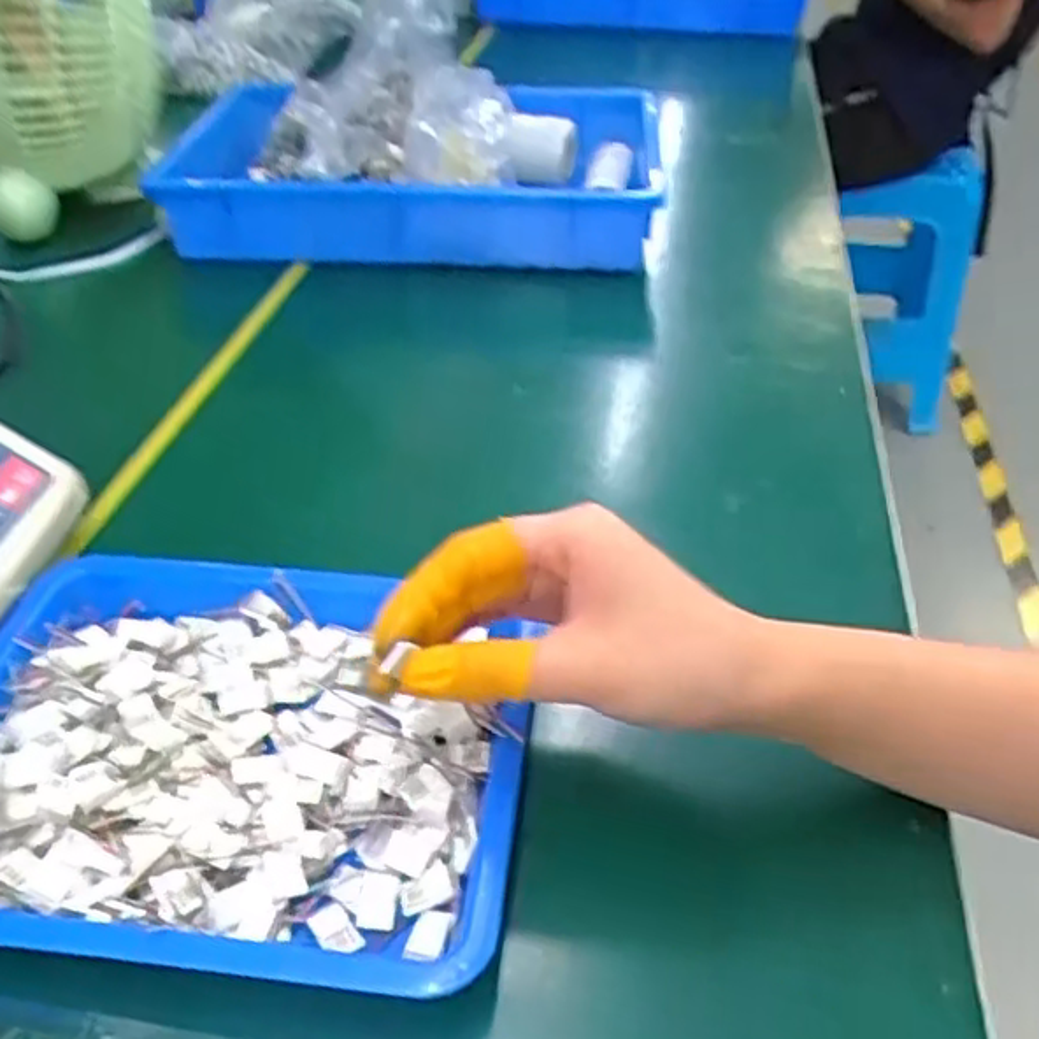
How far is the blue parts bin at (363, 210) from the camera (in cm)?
77.0
